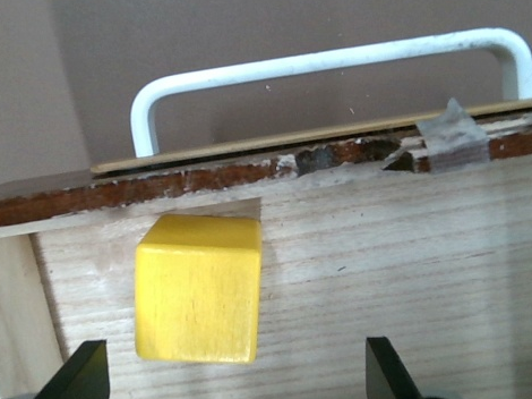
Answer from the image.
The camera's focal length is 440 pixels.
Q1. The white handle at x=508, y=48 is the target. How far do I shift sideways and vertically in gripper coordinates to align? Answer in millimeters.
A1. 107 mm right, then 113 mm up.

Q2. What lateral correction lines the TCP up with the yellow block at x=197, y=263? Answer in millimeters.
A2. 14 mm left.

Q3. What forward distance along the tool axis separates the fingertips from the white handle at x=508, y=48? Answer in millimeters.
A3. 21 mm.

